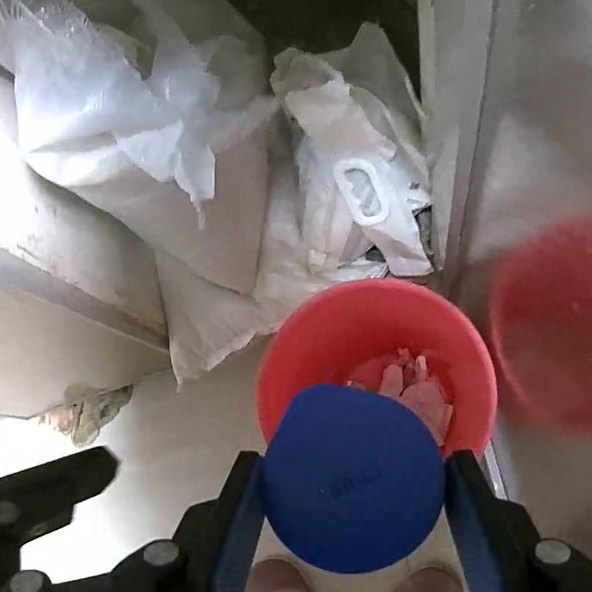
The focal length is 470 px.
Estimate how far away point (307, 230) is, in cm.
51.5
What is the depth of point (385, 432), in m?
0.105
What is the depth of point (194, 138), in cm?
30.1
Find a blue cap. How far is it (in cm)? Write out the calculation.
Pixel: (350, 461)
Edges: (266, 453), (439, 511)
Span in the image = sqrt((439 - 266)^2 + (511 - 453)^2) = 182 px
Actual span ≈ 4.2 cm
Distance = focal length * actual span / span in the image = 470 * 4.2 / 182 = 10.8 cm
